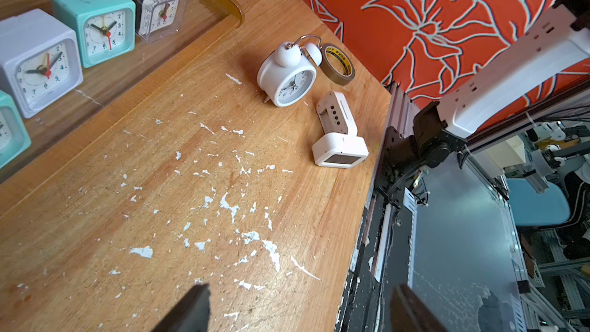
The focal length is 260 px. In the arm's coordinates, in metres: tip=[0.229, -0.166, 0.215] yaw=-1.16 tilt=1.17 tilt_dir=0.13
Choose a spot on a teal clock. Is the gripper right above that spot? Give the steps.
Teal clock: at (96, 10)
Going straight down, the gripper lands at: (172, 326)
Offset right in the image ~ -0.141 m
Offset up in the image ~ 0.220 m
Image right, in the arm's axes = (cos(yaw), sin(yaw)) = (cos(-1.16), sin(-1.16)) = (0.399, -0.917)
Image up, in the arm's axes = (-sin(yaw), cos(yaw)) = (0.917, 0.399)
Move = offset right * image right + offset up * image up = -0.141 * (0.399, -0.917) + 0.220 * (0.917, 0.399) = (0.145, 0.217) m
Goal = tip + move = (0.229, -0.166) + (0.145, 0.217) = (0.374, 0.051) m
Length of the move = sqrt(0.145**2 + 0.217**2) = 0.261 m
Lined up (within 0.02 m)? 0.261 >= 0.02, so no
